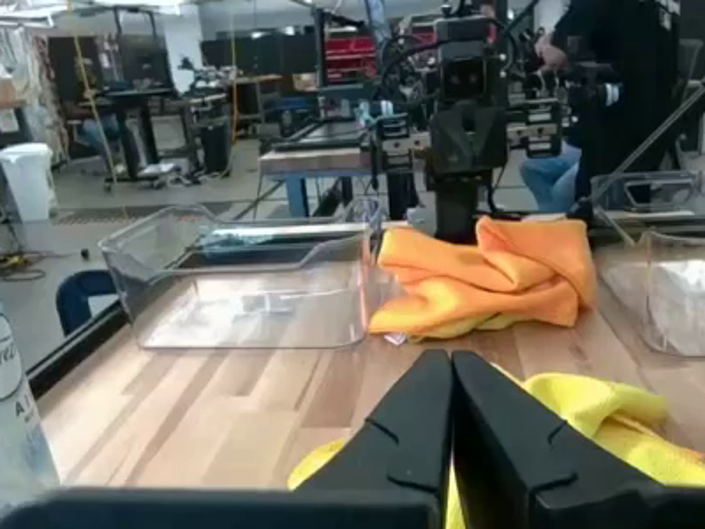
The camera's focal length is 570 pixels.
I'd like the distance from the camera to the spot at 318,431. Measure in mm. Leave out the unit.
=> 414
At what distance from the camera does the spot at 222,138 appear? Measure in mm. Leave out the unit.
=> 4700
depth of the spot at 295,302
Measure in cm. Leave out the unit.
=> 54.6
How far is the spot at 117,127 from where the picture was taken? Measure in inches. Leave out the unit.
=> 178.0
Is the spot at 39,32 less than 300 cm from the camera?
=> No.
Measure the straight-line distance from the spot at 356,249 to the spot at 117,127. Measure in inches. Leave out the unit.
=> 176.5
